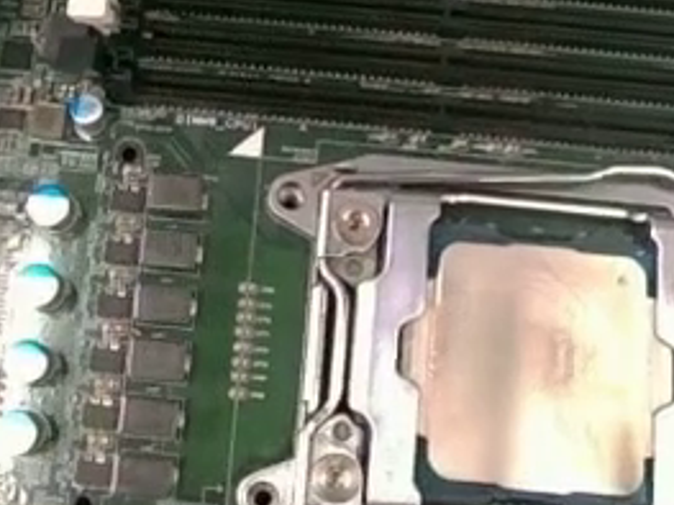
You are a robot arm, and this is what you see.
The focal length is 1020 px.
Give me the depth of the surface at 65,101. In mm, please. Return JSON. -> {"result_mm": 196}
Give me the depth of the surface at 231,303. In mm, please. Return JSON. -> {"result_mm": 192}
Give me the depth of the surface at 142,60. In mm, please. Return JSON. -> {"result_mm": 195}
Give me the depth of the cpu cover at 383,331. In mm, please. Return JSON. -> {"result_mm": 187}
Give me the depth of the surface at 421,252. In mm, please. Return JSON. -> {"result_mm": 189}
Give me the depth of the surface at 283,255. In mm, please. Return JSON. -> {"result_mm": 194}
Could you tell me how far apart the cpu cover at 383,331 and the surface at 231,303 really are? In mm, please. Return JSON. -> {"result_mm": 29}
